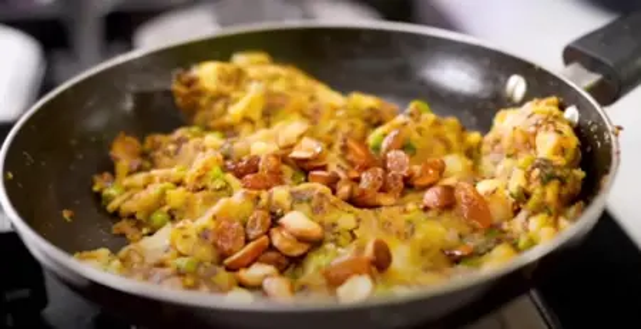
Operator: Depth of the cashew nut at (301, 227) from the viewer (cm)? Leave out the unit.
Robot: 56.1
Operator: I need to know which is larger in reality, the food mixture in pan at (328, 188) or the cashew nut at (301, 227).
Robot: food mixture in pan
